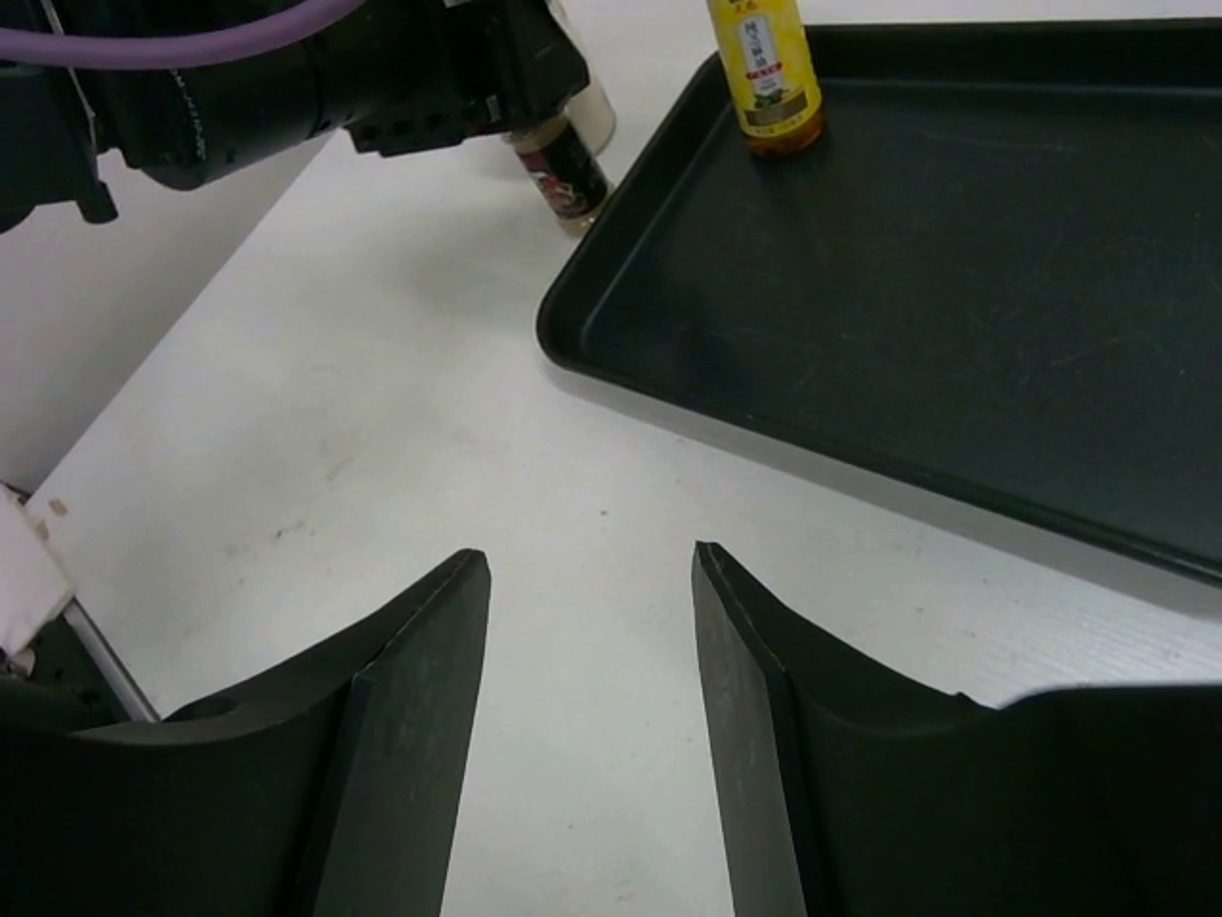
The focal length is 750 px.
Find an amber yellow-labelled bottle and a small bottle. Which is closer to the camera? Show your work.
Amber yellow-labelled bottle: at (760, 37), depth ≈ 34.9 cm
Small bottle: at (562, 167), depth ≈ 40.7 cm
Depths: 34.9 < 40.7
Answer: amber yellow-labelled bottle
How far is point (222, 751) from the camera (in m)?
0.051
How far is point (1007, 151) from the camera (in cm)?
34.8
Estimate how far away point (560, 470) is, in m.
0.373
